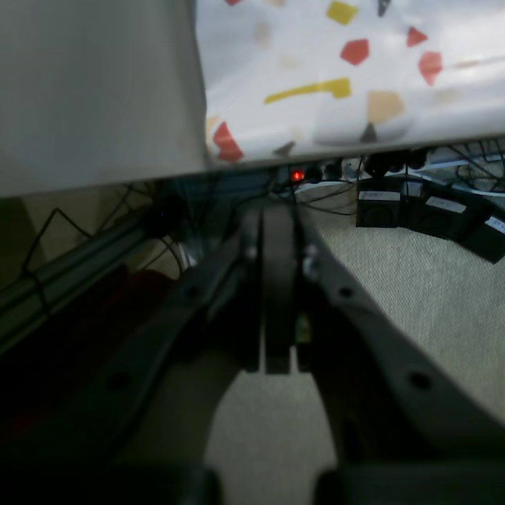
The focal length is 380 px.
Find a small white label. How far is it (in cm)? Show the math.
Pixel: (451, 205)
Endpoints: (428, 199), (464, 209)
Apparent size = sqrt((464 - 428)^2 + (209 - 199)^2) = 37 px
Physical size ≈ 7.8 cm
Depth = focal length * physical size / apparent size = 380 * 7.8 / 37 = 80.1 cm
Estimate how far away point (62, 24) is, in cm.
15.2
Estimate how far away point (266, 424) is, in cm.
117.1
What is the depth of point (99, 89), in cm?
15.9
